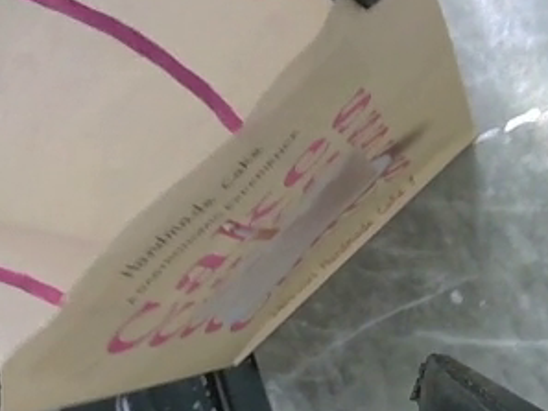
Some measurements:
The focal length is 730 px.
Query: What depth does the camera see the spot at pixel (183, 347) at in mm? No need to be exact. Use a full sentence.
Result: The distance between the lens and the spot at pixel (183, 347) is 319 mm.
Query: Can you tell how far the spot at pixel (244, 295) is from the camera in mm? No need to be exact. Use a full sentence.
Result: From the look of it, the spot at pixel (244, 295) is 336 mm from the camera.
Query: Between the spot at pixel (220, 168) and the spot at pixel (379, 282), which is at greater depth? Use a full sentence.
Result: Between the spot at pixel (220, 168) and the spot at pixel (379, 282), the object deeper in the scene is the spot at pixel (379, 282).
Query: Taking 300 mm as the threshold, is the spot at pixel (454, 199) beyond it from the camera?
Result: Yep.
